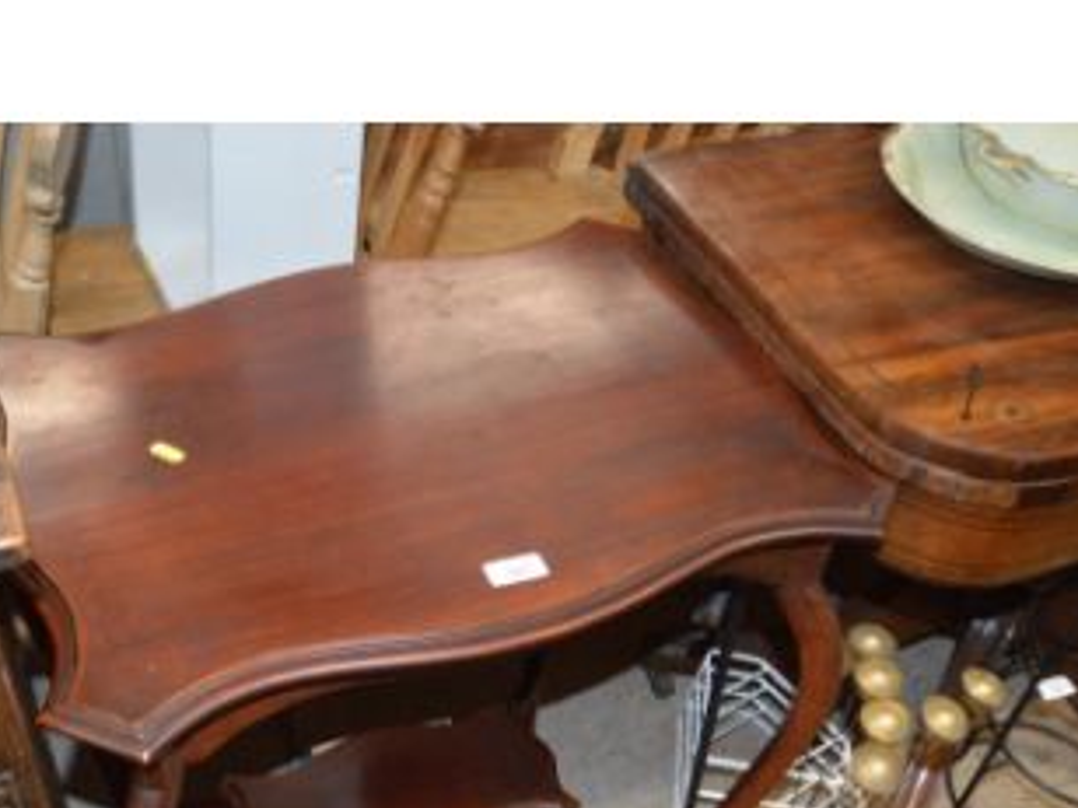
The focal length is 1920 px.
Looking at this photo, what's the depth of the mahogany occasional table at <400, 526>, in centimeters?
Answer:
149.3 cm
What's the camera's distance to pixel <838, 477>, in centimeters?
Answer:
154.1 cm
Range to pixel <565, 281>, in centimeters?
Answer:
171.8 cm
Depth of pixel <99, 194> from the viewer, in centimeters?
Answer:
249.4 cm
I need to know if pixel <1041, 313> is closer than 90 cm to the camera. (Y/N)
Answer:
N
